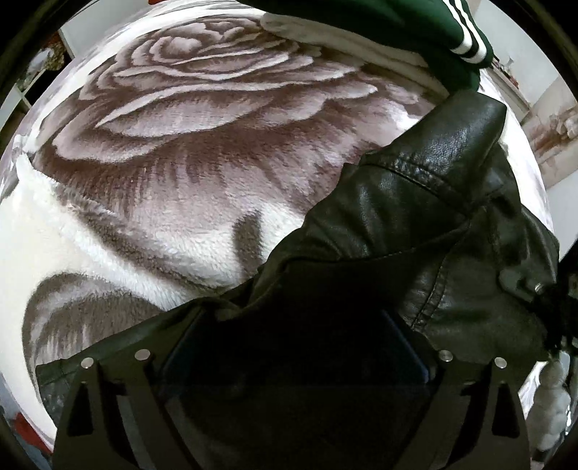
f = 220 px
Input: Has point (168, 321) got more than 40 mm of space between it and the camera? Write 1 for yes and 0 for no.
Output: 1
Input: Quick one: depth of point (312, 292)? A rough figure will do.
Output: Its depth is about 106 mm.
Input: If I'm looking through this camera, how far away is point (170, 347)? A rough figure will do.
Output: Looks like 63 mm.
